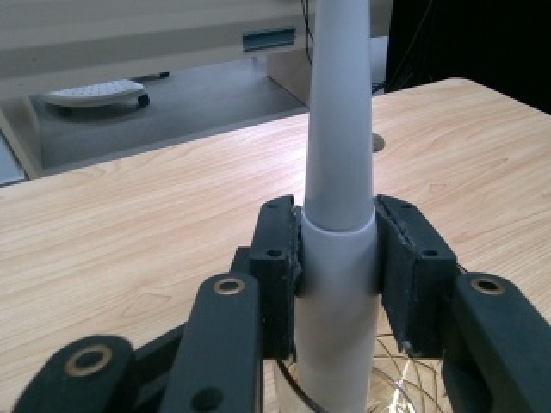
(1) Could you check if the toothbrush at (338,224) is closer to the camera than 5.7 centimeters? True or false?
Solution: False.
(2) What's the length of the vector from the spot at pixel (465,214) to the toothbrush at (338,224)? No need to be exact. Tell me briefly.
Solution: Roughly 26 centimeters.
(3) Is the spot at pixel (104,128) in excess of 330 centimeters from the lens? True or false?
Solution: False.
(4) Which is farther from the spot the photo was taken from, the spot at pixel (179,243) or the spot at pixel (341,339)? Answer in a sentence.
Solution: I think the spot at pixel (179,243).
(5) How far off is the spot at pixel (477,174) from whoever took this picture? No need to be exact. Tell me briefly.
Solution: 35 centimeters.
